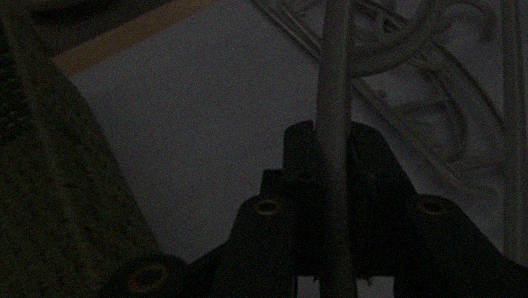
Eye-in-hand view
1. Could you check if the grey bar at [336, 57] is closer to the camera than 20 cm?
Yes
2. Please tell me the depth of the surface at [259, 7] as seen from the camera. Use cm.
About 45.6 cm
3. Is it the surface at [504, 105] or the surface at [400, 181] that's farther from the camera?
The surface at [504, 105]
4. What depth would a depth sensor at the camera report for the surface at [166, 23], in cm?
About 50.6 cm
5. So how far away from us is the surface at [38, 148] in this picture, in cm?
About 36.5 cm
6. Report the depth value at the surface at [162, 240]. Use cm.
About 29.0 cm
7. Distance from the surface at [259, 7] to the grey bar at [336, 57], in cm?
About 38.6 cm
